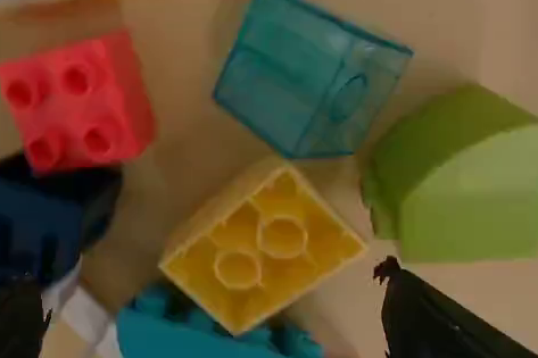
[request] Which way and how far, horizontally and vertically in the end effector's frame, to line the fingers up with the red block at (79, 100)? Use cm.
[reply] 3.6 to the left and 2.9 up
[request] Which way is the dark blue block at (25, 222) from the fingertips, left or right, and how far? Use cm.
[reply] 5.1 to the left
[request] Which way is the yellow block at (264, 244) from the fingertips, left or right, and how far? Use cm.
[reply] 1.4 to the right
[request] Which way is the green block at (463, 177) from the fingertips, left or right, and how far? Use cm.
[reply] 5.7 to the right
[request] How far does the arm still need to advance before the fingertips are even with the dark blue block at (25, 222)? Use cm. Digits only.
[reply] 2.7
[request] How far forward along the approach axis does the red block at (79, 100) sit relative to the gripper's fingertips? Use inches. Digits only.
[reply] 1.6
